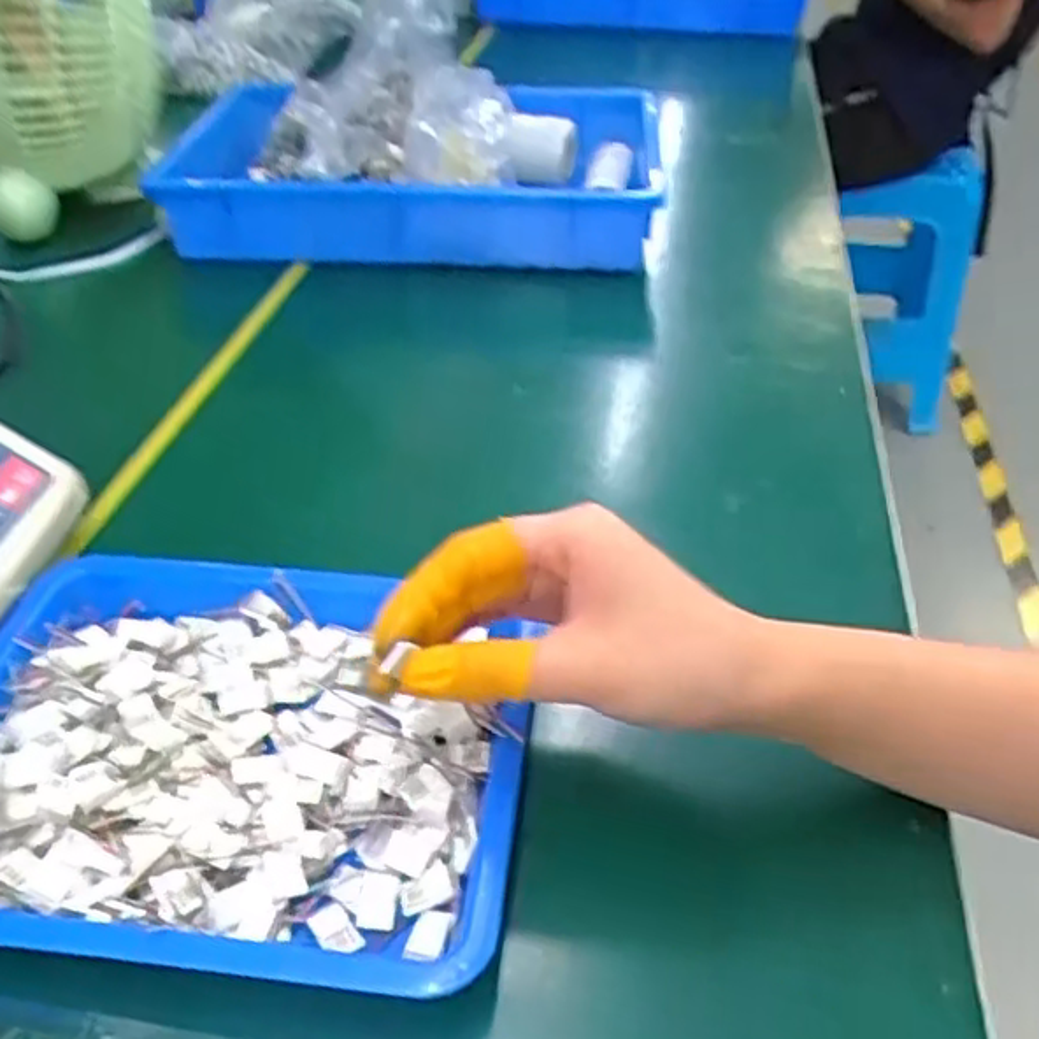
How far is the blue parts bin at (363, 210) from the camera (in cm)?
77.0
